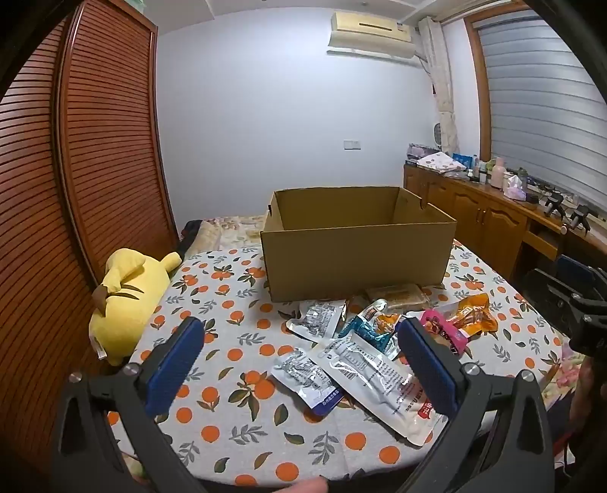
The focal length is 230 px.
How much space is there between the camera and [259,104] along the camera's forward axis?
5.798 ft

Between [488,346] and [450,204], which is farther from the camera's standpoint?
[450,204]

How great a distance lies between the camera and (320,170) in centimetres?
213.8

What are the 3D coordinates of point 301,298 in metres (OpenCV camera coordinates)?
(0.000, 0.072, 0.359)

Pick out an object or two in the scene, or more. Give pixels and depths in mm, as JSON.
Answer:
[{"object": "box", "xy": [356, 261], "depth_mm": 328}]

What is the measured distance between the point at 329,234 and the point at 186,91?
2.234m

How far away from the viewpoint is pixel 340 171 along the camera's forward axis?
2.166 metres

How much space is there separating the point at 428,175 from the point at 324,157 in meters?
0.979

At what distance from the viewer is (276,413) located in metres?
0.198

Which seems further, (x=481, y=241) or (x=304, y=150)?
(x=304, y=150)

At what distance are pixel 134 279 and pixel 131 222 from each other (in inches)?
16.71

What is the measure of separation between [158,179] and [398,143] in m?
2.165

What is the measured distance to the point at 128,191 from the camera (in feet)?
2.570

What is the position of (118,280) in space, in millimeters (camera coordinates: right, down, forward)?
(-496, 79, 485)

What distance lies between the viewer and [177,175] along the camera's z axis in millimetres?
1948

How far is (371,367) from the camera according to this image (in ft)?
0.729

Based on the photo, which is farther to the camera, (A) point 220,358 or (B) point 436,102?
(B) point 436,102

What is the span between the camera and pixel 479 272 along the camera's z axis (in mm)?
379
